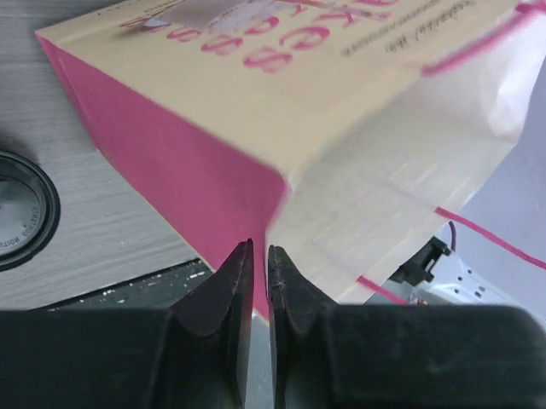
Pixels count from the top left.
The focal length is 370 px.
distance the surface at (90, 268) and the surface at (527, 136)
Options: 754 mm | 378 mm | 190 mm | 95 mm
754 mm
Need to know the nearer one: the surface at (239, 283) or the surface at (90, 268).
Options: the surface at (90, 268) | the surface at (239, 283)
the surface at (239, 283)
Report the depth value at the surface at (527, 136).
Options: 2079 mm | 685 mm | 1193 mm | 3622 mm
685 mm
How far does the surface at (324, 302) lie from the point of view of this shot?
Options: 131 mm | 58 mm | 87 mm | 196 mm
87 mm
